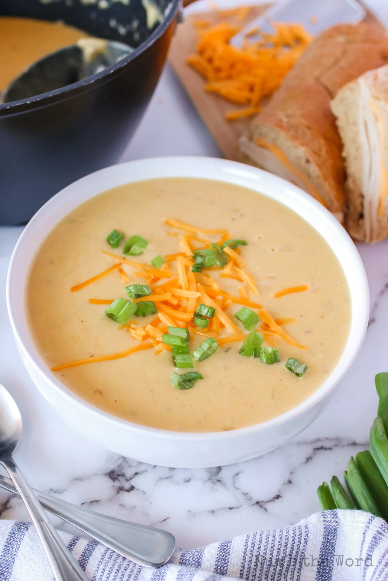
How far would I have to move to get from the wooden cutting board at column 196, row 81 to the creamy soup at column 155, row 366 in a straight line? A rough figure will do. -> around 27 cm
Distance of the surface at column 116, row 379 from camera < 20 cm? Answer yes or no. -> no
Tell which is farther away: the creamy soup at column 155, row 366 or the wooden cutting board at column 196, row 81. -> the wooden cutting board
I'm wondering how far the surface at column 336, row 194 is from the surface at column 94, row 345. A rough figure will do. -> around 19 cm
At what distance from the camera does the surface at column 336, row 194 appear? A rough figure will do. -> around 49 cm
